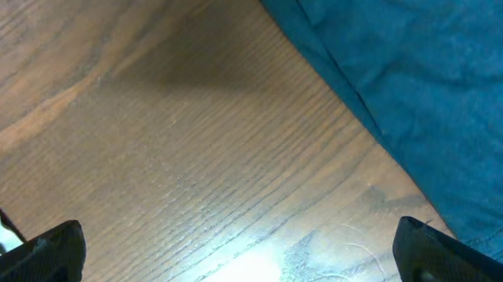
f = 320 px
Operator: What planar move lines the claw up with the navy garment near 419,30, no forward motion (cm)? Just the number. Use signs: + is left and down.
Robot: [-13.3, -4.3]
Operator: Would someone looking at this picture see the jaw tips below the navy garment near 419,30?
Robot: yes
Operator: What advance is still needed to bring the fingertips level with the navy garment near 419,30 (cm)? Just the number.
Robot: 16.8
